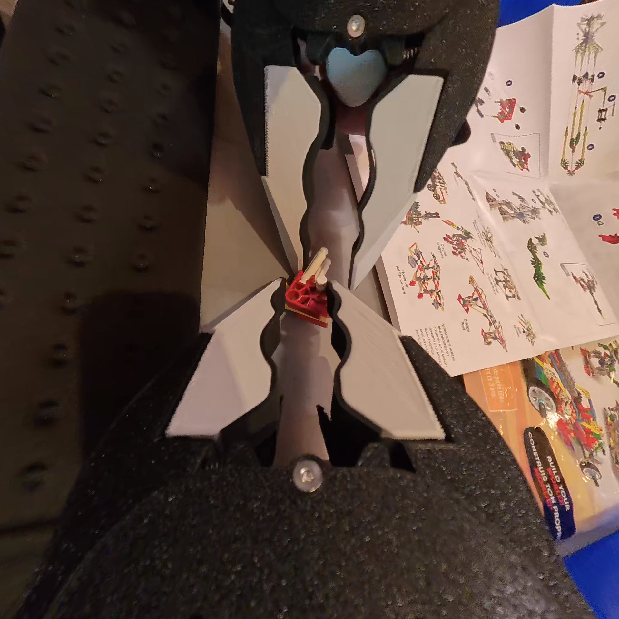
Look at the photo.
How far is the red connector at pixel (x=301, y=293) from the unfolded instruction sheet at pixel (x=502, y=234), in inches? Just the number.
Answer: 8.6
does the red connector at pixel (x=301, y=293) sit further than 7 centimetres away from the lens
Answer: Yep
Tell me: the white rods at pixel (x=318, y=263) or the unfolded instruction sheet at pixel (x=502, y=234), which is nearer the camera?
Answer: white rods
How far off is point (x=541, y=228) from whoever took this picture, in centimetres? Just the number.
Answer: 26.9
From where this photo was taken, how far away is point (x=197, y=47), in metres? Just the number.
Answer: 0.169
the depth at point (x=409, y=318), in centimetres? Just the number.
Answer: 17.8
